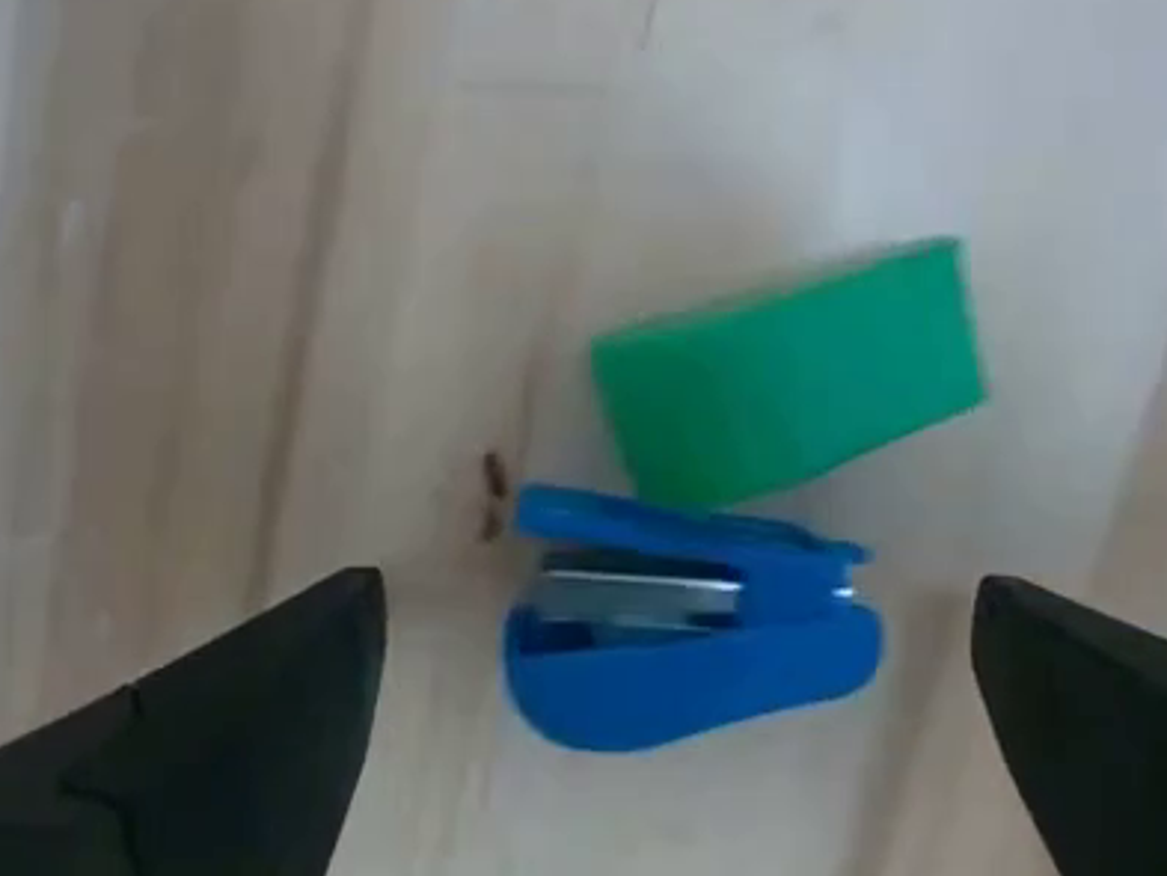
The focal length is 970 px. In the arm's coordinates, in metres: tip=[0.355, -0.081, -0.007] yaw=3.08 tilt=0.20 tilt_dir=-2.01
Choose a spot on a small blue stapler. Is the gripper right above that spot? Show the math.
Small blue stapler: at (687, 636)
Spot straight below the gripper: (687, 612)
Error right in the image ≈ -0.002 m
Error up in the image ≈ 0.001 m
Image right, in the arm's axes = (cos(yaw), sin(yaw)) = (cos(3.08), sin(3.08)) = (-0.998, 0.062)
Image up, in the arm's axes = (-sin(yaw), cos(yaw)) = (-0.062, -0.998)
Move = error right × image right + error up × image up = -0.002 × (-0.998, 0.062) + 0.001 × (-0.062, -0.998) = (0.002, -0.001) m
Target = tip + move = (0.355, -0.081) + (0.002, -0.001) = (0.357, -0.082) m
Length of the move = √(0.002² + (-0.001)²) = 0.002 m
Lined up (within 0.02 m)? 0.002 < 0.02, so yes
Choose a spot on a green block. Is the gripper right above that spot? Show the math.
Green block: at (788, 378)
Spot straight below the gripper: (687, 612)
Error right in the image ≈ 0.007 m
Error up in the image ≈ 0.028 m
Image right, in the arm's axes = (cos(yaw), sin(yaw)) = (cos(3.08), sin(3.08)) = (-0.998, 0.062)
Image up, in the arm's axes = (-sin(yaw), cos(yaw)) = (-0.062, -0.998)
Move = error right × image right + error up × image up = 0.007 × (-0.998, 0.062) + 0.028 × (-0.062, -0.998) = (-0.009, -0.028) m
Target = tip + move = (0.355, -0.081) + (-0.009, -0.028) = (0.346, -0.109) m
Length of the move = √((-0.009)² + (-0.028)²) = 0.029 m
Lined up (within 0.02 m)? 0.029 ≥ 0.02, so no
